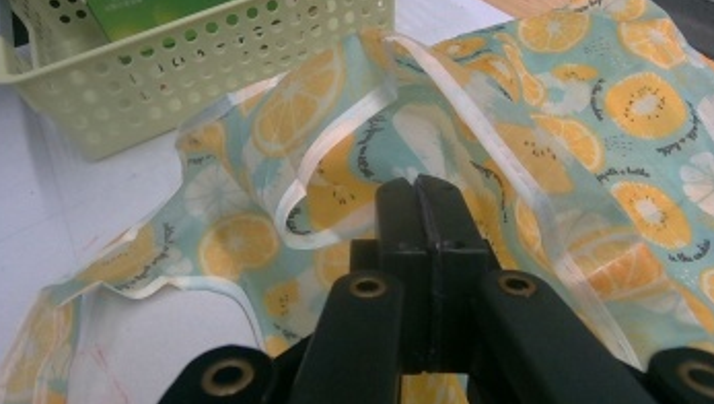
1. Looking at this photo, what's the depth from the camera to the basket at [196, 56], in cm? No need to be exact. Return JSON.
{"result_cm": 31}
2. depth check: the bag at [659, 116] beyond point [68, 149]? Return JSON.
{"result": false}
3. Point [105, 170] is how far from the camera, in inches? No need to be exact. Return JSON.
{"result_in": 13}
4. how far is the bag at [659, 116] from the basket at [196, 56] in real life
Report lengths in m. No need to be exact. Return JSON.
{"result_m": 0.32}
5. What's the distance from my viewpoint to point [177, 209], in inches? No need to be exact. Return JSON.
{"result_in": 11}
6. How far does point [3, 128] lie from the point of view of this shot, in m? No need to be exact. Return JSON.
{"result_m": 0.37}
